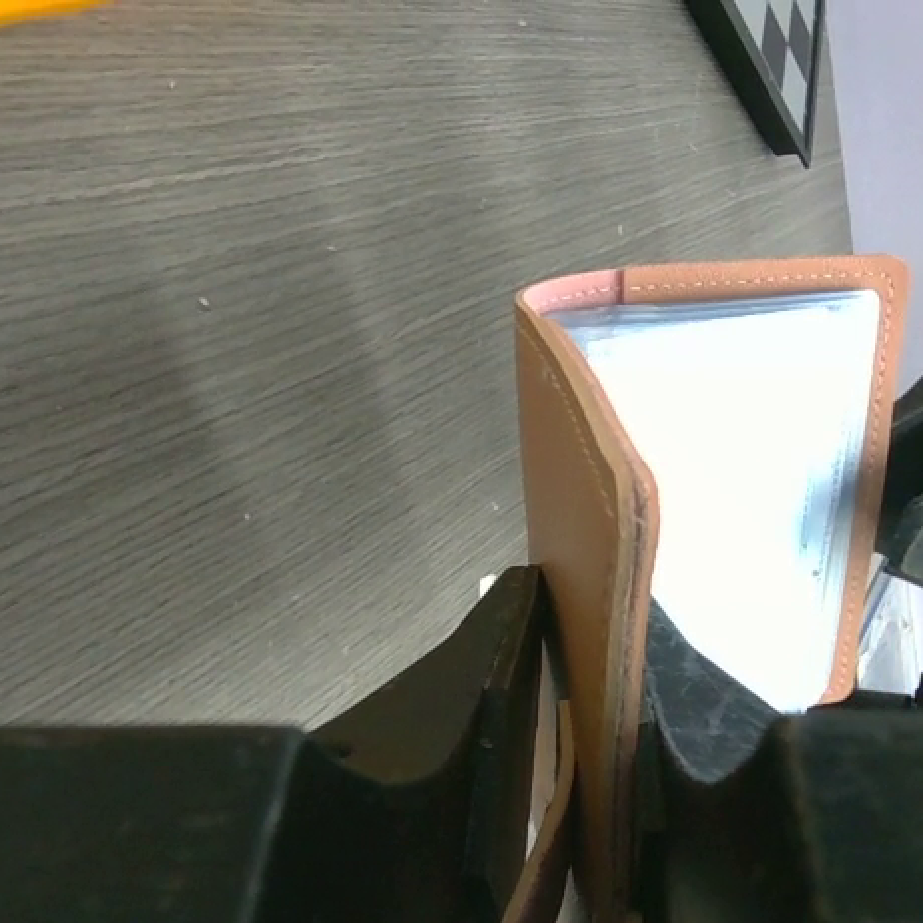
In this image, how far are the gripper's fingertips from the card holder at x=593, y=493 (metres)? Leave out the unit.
0.054

